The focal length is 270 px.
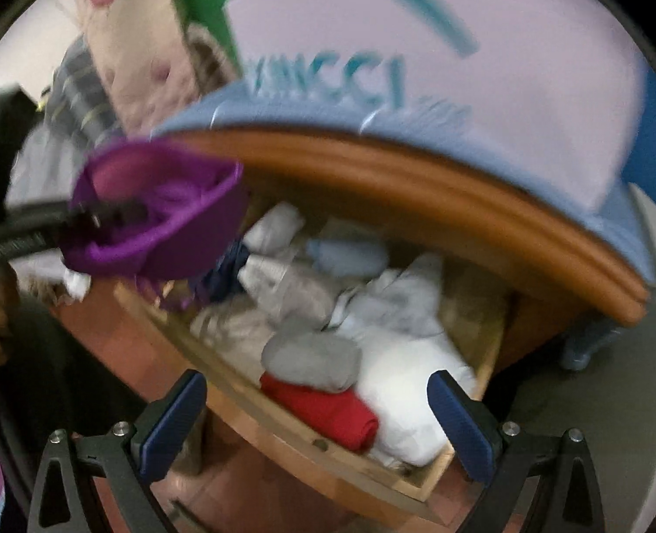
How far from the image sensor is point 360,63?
12.6cm

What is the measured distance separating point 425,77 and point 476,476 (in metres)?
0.171

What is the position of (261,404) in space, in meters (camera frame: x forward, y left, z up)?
(0.209, 0.059, -0.120)

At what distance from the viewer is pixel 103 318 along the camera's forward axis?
79.5 cm

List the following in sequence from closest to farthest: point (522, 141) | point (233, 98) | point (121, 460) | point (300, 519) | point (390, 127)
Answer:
point (121, 460), point (522, 141), point (390, 127), point (233, 98), point (300, 519)

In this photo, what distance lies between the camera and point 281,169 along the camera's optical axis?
16.4 centimetres

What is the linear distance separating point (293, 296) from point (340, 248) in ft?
0.275

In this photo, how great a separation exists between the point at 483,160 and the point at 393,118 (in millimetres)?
55

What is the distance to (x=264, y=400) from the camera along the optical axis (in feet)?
0.702

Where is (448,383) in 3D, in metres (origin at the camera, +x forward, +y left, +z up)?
(0.091, -0.049, -0.045)

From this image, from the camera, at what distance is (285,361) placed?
23.4 cm

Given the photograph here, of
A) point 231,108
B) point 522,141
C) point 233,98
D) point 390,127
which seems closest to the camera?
point 522,141

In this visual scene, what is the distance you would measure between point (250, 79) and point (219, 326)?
302 mm

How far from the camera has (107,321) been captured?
783 millimetres

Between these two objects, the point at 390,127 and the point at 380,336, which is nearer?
the point at 390,127

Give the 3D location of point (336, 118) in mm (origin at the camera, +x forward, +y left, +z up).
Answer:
(147, -6, 91)

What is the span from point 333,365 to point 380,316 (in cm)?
6.9

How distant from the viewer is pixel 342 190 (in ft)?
0.484

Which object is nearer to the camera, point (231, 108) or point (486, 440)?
point (486, 440)

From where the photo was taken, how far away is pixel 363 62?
0.124m

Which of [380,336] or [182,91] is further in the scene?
[182,91]

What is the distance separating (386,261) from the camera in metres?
0.335

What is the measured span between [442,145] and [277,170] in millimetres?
102
